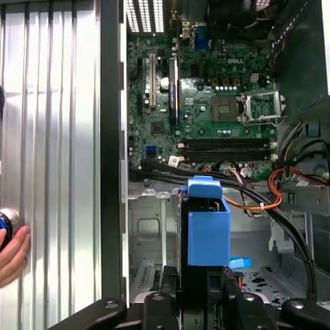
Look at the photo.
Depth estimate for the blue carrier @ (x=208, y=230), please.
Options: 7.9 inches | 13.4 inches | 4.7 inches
4.7 inches

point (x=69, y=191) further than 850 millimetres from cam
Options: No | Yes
No

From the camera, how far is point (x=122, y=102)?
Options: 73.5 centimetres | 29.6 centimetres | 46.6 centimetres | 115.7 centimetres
29.6 centimetres

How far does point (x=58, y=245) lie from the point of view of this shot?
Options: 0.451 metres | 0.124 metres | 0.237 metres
0.451 metres

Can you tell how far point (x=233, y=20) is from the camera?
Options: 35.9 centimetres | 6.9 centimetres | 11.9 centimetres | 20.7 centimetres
35.9 centimetres

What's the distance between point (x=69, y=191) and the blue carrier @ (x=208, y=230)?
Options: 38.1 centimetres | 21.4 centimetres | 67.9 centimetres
38.1 centimetres

